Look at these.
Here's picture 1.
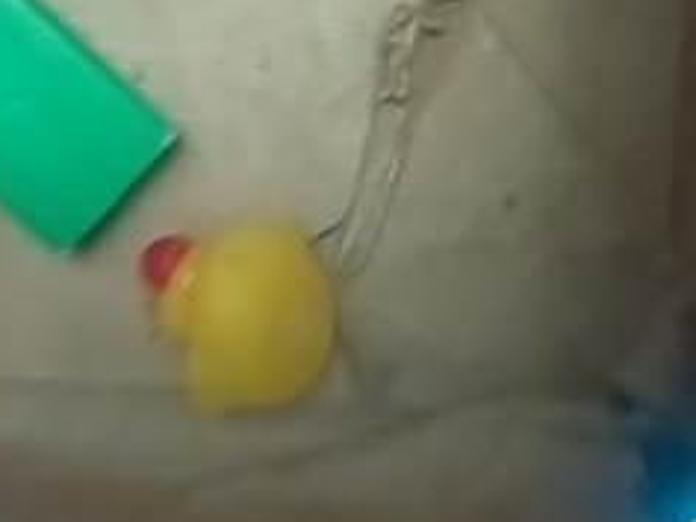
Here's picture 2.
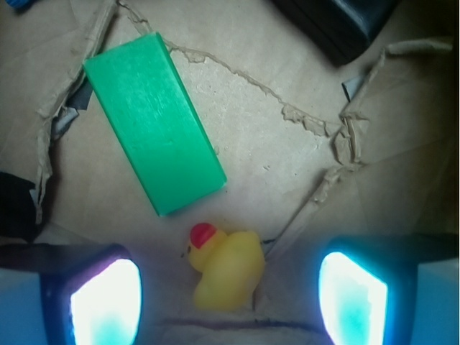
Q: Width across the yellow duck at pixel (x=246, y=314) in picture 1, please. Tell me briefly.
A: Something like 1.1 in.
